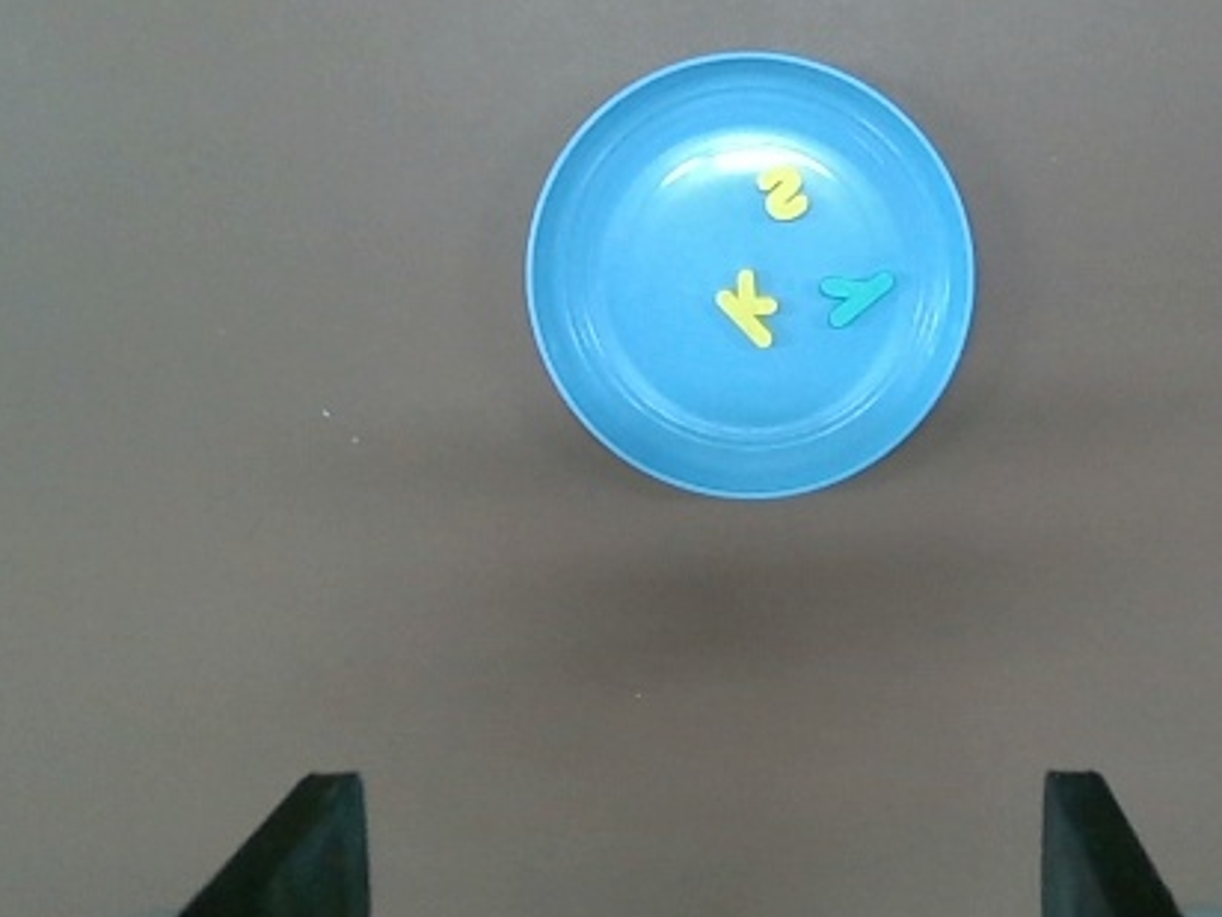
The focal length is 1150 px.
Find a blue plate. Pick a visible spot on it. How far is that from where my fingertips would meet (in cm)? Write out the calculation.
Where the fingertips would meet: pixel (708, 798), depth ~ 16.4 cm
Blue plate: pixel (624, 381), depth ~ 52.5 cm
Ahead = object depth - fingertip depth = 52.5 - 16.4 = 36.1 cm
Right of the fingertips ~ -6.1 cm
Down from the fingertips ~ -5.4 cm
Total distance = sqrt(ahead**2 + right**2 + down**2) = sqrt(36.1**2 + (-6.1)**2 + (-5.4)**2) = 37.0 cm
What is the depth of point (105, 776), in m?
0.568
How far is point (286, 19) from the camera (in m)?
0.510
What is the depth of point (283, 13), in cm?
50.9
